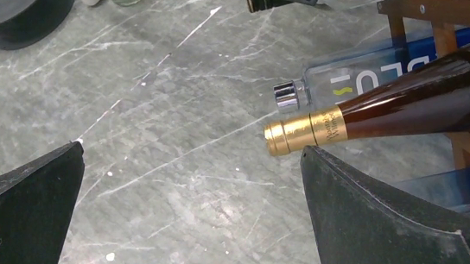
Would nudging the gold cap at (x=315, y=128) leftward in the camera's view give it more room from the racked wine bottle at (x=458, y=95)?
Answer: yes
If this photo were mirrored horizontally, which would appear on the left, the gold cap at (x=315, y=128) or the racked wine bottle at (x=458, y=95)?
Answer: the racked wine bottle
